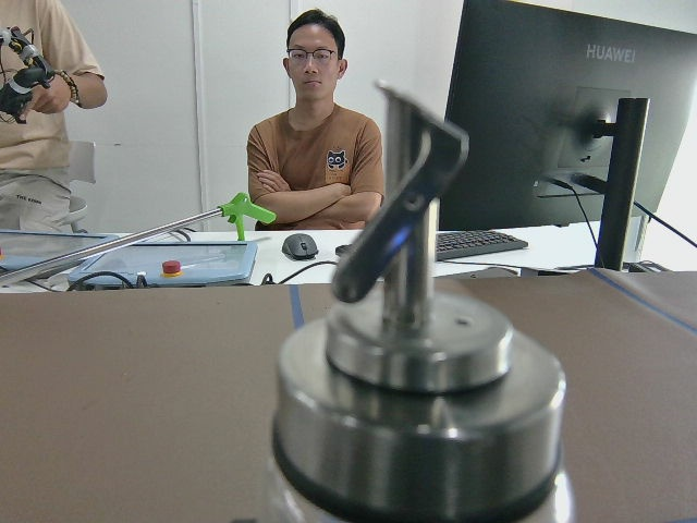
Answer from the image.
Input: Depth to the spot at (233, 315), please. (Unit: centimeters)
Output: Around 51.5 centimeters
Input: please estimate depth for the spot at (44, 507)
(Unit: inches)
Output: Around 10.4 inches
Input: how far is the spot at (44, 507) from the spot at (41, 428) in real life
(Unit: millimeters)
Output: Around 77 millimeters
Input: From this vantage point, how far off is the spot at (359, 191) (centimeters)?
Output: Around 162.5 centimeters
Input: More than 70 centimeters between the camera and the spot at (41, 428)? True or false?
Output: False
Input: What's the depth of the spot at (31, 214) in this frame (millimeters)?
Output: Around 1426 millimeters
